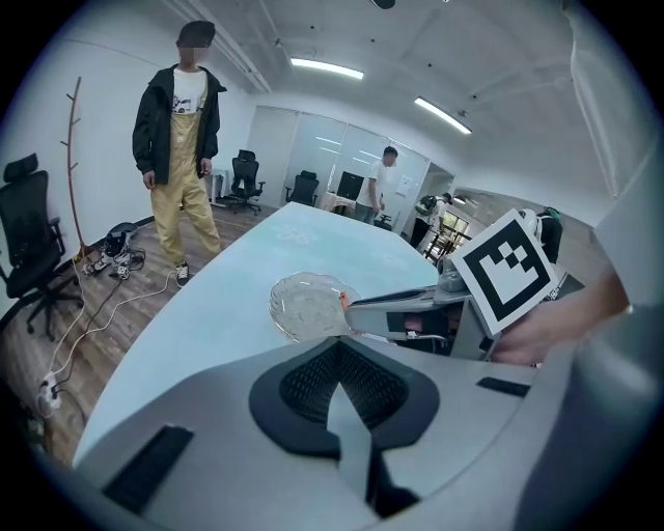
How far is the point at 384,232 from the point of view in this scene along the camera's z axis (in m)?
1.001

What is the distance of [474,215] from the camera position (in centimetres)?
410.0

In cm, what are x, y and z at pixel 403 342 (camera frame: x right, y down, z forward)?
(7.2, 8.2, 14.5)

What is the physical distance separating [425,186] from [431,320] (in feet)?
16.843

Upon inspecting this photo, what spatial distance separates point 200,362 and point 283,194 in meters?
3.829

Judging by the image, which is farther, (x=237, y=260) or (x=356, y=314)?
(x=237, y=260)

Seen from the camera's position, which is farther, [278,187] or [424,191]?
[424,191]

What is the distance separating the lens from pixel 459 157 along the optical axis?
116.69 inches

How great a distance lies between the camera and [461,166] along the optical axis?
3.084 meters

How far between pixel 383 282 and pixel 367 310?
10.89 inches

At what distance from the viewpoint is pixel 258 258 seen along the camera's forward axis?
337mm

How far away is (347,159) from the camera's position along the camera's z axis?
10.249 feet

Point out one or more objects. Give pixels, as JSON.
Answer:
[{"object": "clear glass plate", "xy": [306, 306]}]

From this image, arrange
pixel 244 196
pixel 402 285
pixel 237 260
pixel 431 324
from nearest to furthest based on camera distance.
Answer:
pixel 431 324
pixel 237 260
pixel 402 285
pixel 244 196

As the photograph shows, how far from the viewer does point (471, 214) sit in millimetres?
4161

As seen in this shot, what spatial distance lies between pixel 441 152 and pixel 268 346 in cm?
487.3

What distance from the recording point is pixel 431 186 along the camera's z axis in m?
3.889

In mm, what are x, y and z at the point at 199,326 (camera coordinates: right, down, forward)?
(-177, 83, 162)
